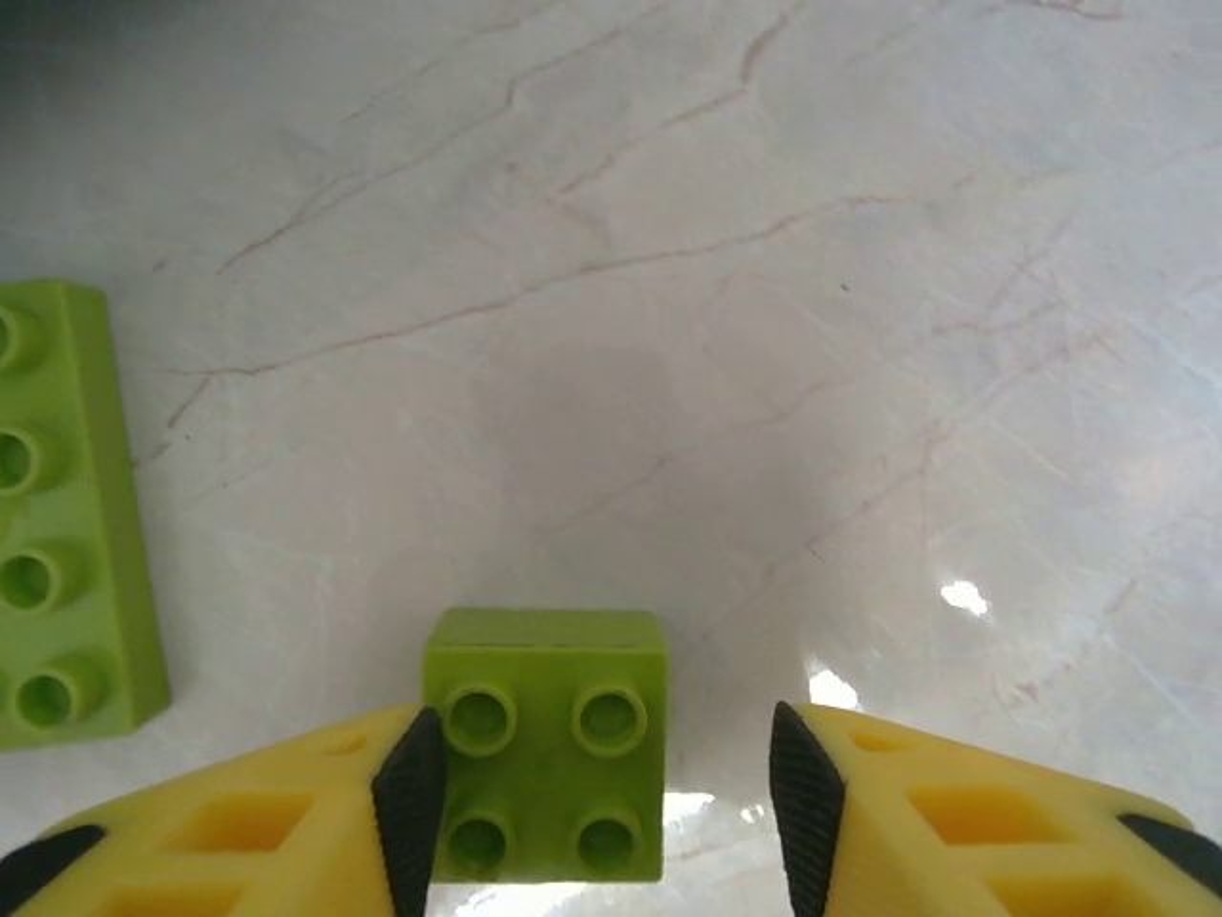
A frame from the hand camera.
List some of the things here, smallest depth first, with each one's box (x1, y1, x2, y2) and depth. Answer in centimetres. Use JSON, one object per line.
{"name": "green toy brick", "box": [422, 609, 668, 883], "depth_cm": 9.6}
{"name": "green toy brick", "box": [0, 281, 170, 751], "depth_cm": 10.2}

